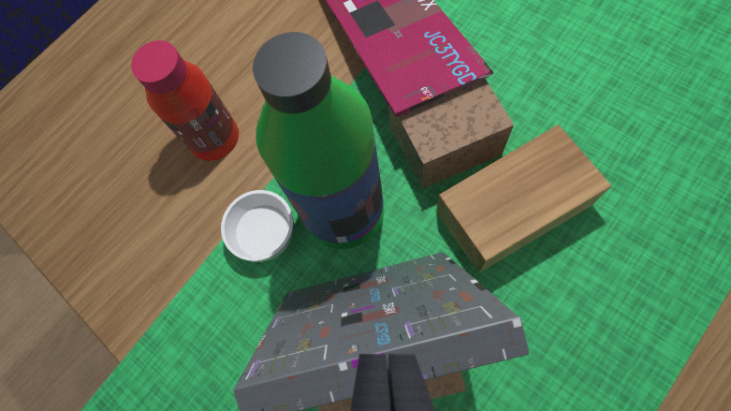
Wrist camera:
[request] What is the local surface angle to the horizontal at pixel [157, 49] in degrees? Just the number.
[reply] 0
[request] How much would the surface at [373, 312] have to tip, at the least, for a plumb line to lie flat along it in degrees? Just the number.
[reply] 24
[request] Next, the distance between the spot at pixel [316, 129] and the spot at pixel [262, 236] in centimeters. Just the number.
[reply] 15.9
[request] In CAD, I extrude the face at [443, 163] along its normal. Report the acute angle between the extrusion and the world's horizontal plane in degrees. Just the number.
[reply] 0
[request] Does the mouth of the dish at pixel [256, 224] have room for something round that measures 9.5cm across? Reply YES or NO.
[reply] NO
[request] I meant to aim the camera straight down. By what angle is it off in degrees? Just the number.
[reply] 21
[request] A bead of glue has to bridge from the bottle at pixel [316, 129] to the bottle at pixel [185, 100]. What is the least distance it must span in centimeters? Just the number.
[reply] 7.3
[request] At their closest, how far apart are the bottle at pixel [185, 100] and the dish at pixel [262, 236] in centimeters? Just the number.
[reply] 4.7
